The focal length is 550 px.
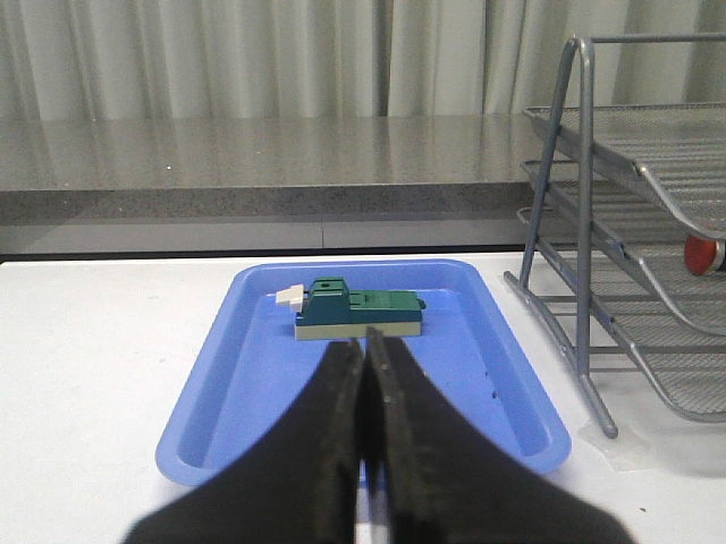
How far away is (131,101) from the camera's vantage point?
1.236m

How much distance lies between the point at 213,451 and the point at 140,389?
0.380 ft

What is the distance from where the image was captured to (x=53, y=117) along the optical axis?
122.5 cm

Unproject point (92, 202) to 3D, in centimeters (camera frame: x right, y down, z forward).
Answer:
(-33.9, -5.6, 70.0)

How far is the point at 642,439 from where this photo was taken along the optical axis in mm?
398

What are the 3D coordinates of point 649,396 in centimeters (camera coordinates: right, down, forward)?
(22.6, 11.8, 44.5)

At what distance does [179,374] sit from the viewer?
0.483 meters

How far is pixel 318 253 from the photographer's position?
74.0 centimetres

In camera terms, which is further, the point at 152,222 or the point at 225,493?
the point at 152,222

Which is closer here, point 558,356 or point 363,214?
point 558,356

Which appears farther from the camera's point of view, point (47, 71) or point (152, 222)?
point (47, 71)

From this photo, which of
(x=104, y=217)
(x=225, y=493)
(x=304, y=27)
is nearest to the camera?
(x=225, y=493)

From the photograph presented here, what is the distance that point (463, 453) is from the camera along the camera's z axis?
73mm

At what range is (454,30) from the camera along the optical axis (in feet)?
3.811

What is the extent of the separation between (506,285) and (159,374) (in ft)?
1.244

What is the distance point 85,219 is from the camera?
0.710 meters

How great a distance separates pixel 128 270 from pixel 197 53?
0.679m

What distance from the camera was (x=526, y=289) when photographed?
0.582 m

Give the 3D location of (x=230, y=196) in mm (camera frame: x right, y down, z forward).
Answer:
(-168, -63, 701)

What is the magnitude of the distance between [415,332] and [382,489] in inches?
17.62

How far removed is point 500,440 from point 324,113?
3.154ft

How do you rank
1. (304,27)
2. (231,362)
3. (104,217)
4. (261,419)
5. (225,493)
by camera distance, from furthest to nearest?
(304,27) → (104,217) → (231,362) → (261,419) → (225,493)

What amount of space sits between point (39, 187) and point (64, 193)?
37 millimetres
